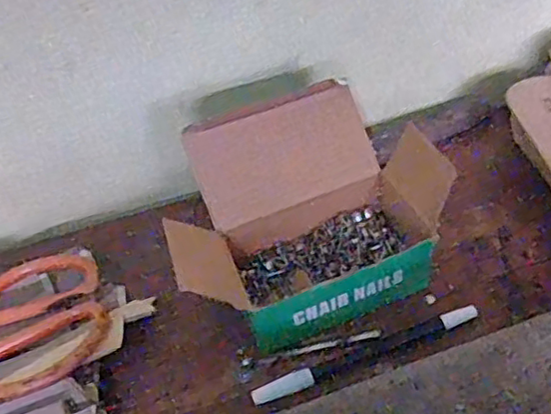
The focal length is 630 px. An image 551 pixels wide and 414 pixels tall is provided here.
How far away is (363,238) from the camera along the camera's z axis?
16.64 inches

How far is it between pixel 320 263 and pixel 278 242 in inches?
1.26

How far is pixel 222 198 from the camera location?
411mm

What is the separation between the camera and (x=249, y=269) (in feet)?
1.372

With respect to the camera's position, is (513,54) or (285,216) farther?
(513,54)

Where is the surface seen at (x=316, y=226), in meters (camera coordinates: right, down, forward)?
(0.029, 0.013, 0.435)

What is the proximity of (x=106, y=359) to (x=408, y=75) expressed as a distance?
0.307m

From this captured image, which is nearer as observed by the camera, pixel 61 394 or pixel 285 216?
pixel 61 394

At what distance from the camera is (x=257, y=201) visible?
1.375ft

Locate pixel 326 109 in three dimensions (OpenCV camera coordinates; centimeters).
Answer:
(3.4, -6.4, 41.9)

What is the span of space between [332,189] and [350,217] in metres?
0.024

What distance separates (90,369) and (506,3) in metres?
0.389

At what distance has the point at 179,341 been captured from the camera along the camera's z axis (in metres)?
0.391

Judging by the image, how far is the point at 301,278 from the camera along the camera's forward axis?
0.413m

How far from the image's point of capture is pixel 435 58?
491 mm

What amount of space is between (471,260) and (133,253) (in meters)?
0.242

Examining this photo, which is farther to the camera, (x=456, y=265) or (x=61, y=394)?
(x=456, y=265)

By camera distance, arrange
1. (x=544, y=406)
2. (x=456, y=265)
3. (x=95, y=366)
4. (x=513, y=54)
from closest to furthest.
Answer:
(x=544, y=406) → (x=95, y=366) → (x=456, y=265) → (x=513, y=54)

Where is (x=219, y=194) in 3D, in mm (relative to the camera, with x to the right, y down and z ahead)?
(-36, -8, 409)

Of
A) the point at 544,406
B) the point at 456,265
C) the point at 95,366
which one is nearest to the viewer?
the point at 544,406

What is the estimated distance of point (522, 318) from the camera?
0.372 m

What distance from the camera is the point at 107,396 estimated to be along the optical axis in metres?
0.365

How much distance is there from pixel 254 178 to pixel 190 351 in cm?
11.7
